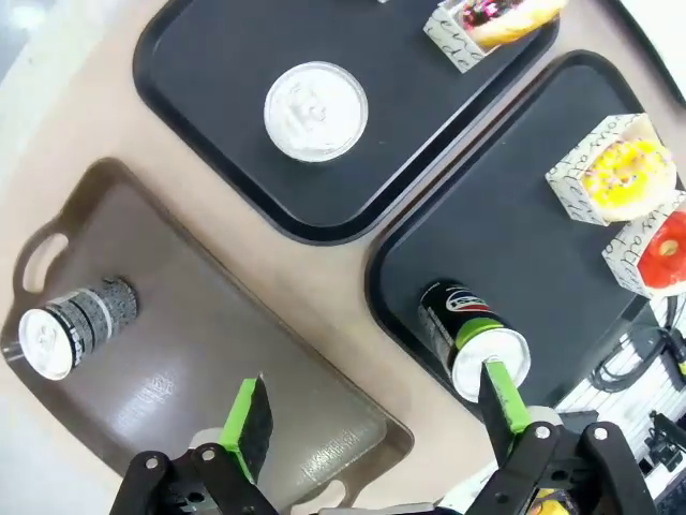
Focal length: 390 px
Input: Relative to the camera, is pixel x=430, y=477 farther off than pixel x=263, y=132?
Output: Yes.
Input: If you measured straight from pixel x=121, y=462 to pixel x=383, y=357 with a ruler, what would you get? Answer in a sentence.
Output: Pixel x=383, y=357 lies at a distance from pixel x=121, y=462 of about 32.0 centimetres.
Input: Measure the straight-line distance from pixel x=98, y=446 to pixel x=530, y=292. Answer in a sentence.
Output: Pixel x=530, y=292 lies at a distance from pixel x=98, y=446 of about 48.6 centimetres.
